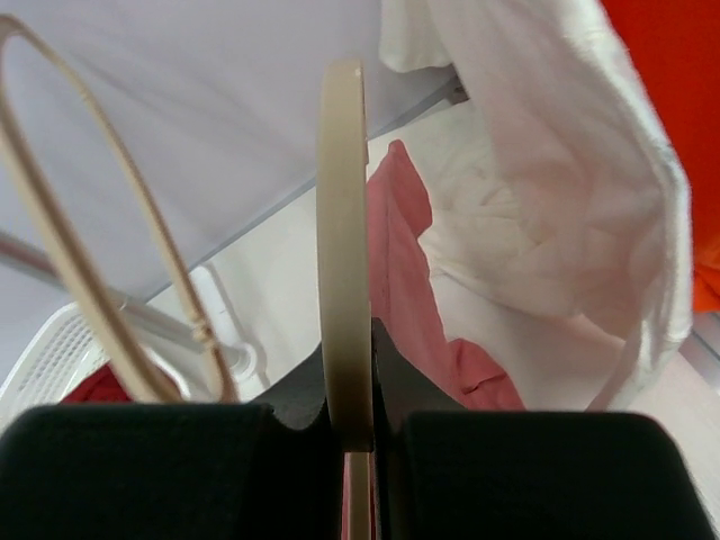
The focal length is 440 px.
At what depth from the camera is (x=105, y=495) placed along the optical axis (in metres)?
0.030

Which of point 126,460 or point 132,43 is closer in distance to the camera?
point 126,460

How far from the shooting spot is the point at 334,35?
0.553 m

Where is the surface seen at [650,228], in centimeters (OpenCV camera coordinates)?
(13.6, -2.1, 20.8)

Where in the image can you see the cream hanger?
(343, 248)

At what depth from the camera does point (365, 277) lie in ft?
0.241

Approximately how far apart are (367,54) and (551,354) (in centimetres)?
45.4

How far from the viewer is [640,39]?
0.316 metres

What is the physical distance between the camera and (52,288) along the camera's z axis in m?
0.648

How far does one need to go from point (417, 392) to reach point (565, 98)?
0.229 metres

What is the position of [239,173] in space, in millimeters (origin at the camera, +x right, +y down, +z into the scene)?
(-187, -147, 650)

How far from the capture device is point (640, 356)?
0.215m

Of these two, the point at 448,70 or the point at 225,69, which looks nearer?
the point at 225,69

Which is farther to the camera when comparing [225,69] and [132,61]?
[225,69]

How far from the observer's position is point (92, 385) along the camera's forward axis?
0.592 metres

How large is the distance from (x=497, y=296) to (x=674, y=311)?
13.40 inches

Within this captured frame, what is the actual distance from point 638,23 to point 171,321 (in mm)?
487

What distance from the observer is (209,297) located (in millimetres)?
679
